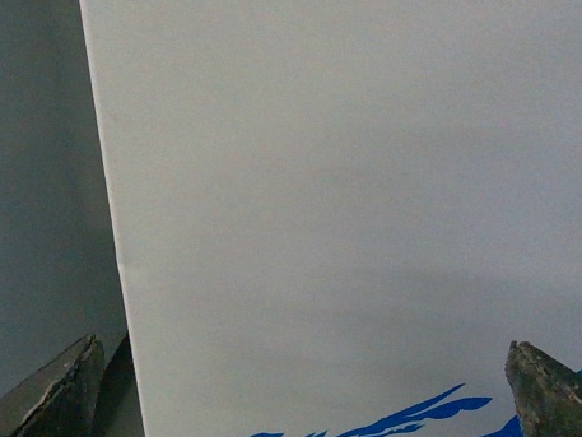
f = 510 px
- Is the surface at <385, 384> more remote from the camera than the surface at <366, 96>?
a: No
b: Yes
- b
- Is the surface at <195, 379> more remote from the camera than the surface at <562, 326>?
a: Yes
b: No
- a
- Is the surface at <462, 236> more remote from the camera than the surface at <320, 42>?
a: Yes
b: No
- a
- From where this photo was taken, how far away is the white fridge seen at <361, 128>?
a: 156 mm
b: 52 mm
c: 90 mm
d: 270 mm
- a
